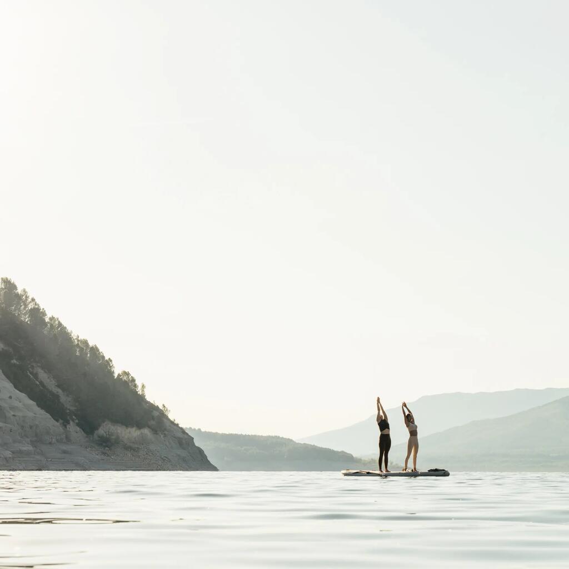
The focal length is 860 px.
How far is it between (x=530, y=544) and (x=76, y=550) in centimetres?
573

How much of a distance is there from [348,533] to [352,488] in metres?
15.9

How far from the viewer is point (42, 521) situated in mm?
14055

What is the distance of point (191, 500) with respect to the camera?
21.3 meters

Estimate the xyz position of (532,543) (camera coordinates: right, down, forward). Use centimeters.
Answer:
(325, 339, 1125)

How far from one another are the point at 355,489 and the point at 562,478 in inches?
898

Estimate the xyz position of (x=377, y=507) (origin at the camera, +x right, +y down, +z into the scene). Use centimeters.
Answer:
(198, 477, 1839)

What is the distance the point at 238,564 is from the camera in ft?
30.4

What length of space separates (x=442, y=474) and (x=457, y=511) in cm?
2200

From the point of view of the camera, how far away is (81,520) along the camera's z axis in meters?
14.3

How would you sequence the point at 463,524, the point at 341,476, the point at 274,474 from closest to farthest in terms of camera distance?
the point at 463,524, the point at 341,476, the point at 274,474

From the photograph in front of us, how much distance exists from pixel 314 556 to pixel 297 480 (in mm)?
30779

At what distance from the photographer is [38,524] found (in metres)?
13.4

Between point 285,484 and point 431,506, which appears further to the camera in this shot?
point 285,484

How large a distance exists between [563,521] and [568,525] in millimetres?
899

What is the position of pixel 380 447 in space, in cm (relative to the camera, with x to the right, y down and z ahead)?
(405, 683, 3606)

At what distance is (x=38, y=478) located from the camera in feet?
151

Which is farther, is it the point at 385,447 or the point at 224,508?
the point at 385,447

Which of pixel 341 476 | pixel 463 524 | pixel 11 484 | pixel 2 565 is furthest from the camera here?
pixel 341 476

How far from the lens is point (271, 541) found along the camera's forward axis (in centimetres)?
1154

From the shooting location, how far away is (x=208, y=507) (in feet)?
61.7

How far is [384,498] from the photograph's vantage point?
2158 centimetres

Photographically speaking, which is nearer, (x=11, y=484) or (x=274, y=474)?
(x=11, y=484)
